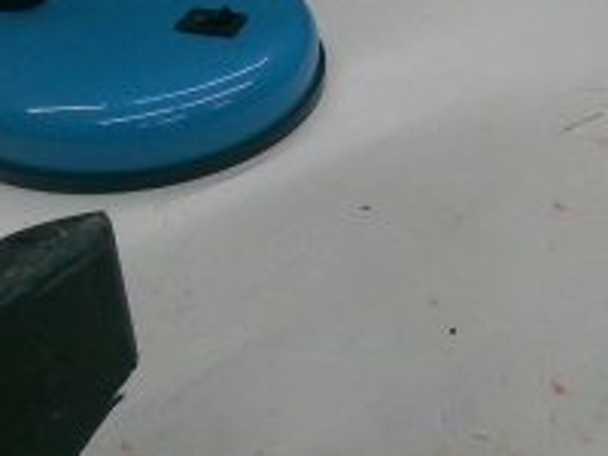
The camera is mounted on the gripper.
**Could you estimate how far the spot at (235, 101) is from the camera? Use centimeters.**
Approximately 22.8 centimeters.

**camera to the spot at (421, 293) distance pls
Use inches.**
I'd say 7.3 inches.

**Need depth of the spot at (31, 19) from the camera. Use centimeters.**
Maybe 25.8 centimeters.

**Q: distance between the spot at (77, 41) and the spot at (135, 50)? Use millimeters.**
approx 21 millimeters

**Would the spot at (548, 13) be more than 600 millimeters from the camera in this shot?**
No

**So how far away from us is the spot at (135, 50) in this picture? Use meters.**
Roughly 0.241 meters.

